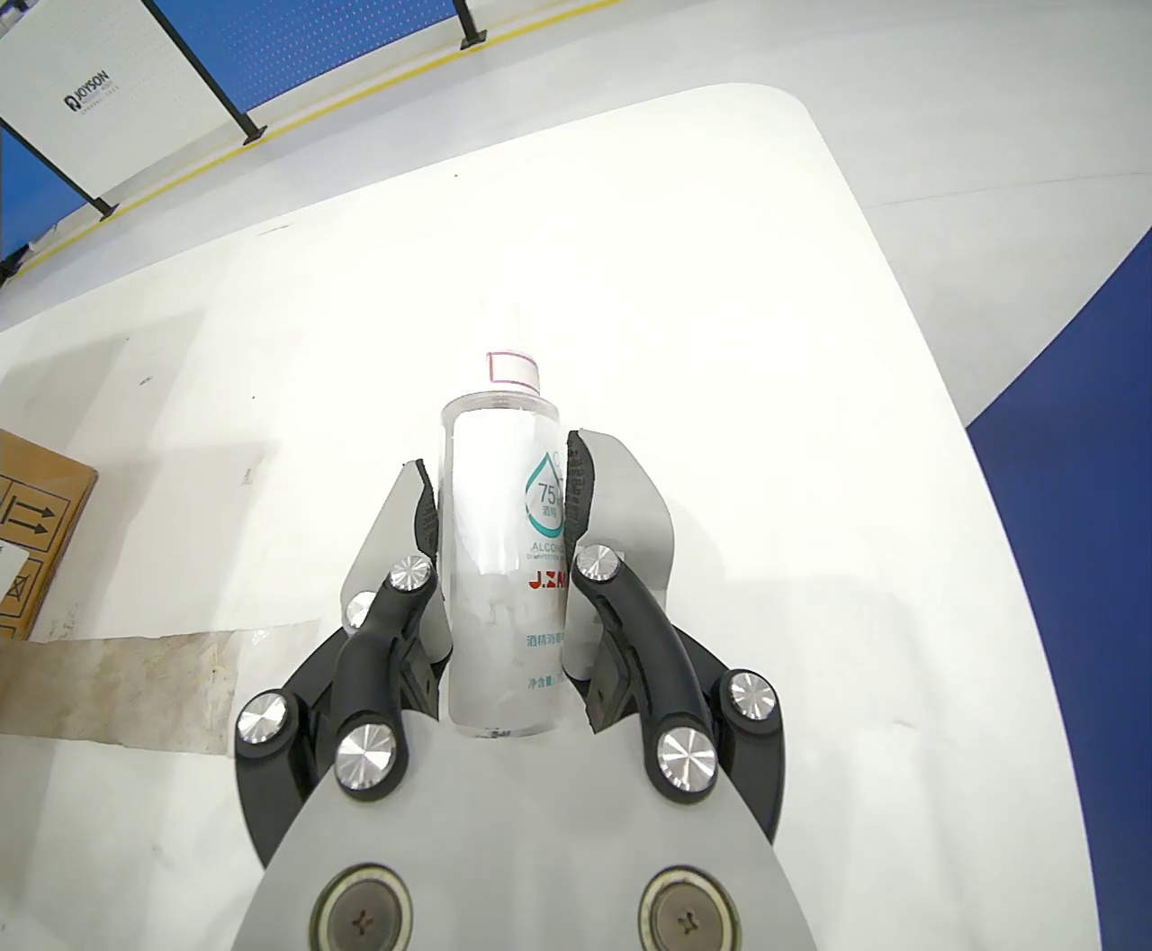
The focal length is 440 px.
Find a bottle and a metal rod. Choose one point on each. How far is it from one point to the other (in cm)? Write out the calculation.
Bottle: at (501, 466), depth ≈ 10.2 cm
Metal rod: at (246, 123), depth ≈ 237.6 cm
Gap in the image plane ≈ 263.1 cm
Depth gap = 237.6 − 10.2 = 227.4 cm
Straight-line distance = √(gap in the image plane² + depth gap²) = √(263.1² + 227.4²) = 347.8 cm
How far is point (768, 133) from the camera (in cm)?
21.6
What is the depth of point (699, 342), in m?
0.174
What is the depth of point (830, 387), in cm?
15.1
